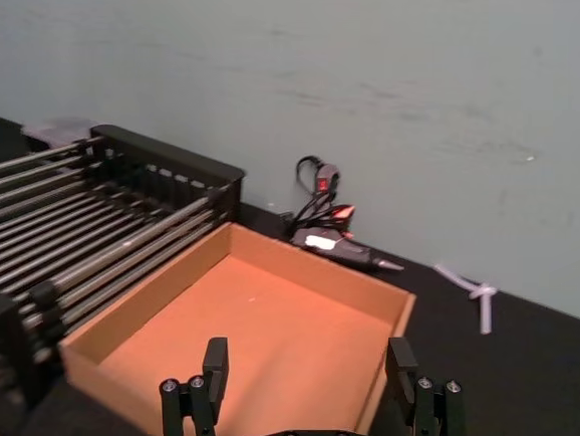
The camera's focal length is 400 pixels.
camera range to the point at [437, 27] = 36.1cm
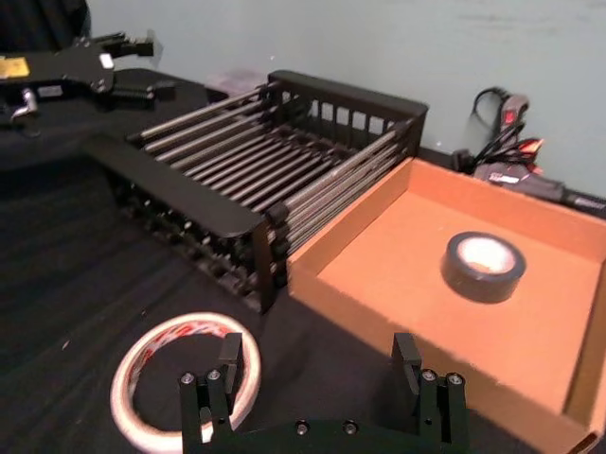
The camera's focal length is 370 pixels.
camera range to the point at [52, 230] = 37.1cm
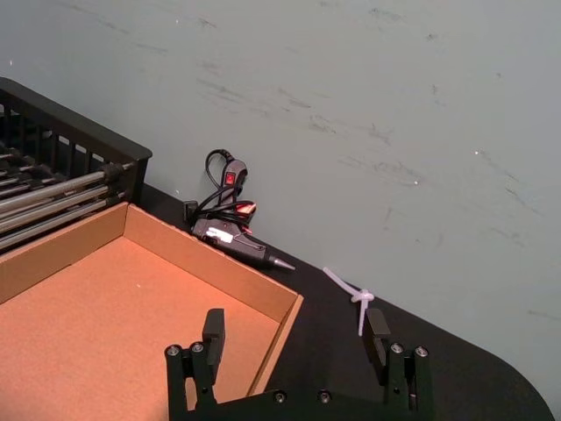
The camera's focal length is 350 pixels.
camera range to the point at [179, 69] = 40.4cm
